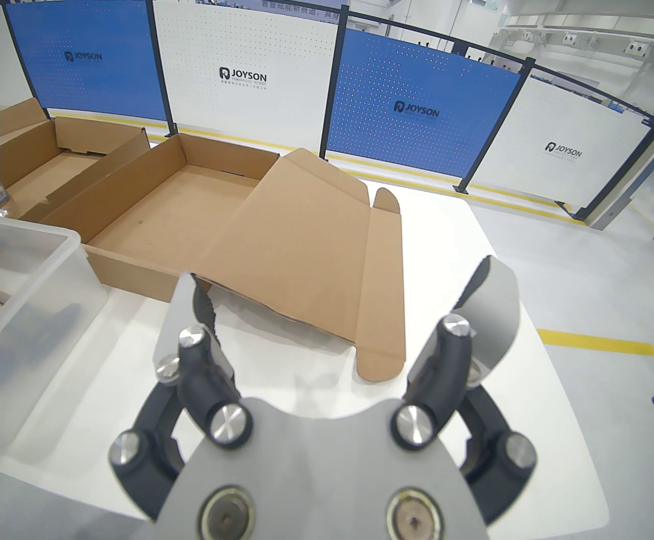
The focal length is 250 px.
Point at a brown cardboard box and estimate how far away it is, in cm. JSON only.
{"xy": [289, 231], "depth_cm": 35.1}
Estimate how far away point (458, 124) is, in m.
2.093
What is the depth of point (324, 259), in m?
0.348
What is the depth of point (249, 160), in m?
0.488
